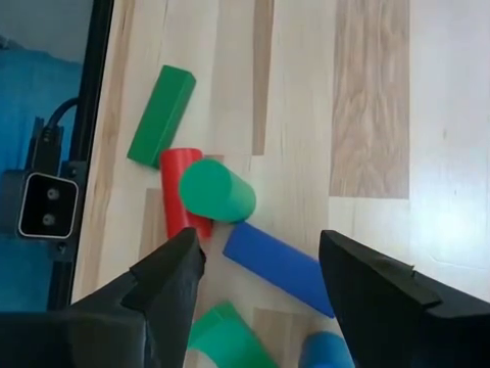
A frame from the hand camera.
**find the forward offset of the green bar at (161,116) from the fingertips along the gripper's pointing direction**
Roughly 0.145 meters ahead of the tips.

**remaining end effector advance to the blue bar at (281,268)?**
Still 0.071 meters.

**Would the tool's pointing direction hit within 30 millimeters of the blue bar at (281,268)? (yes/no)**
no

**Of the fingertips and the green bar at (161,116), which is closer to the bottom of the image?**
The fingertips are nearer the bottom of the image than the green bar at (161,116).

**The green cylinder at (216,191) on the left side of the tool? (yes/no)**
yes

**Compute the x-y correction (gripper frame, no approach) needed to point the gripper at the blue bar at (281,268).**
You'd move 0.019 meters right and 0.059 meters down.

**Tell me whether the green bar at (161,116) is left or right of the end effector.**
Going by the photo, left.

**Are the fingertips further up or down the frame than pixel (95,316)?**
The fingertips are further up in the frame.

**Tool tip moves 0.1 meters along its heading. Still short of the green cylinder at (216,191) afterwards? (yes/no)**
no

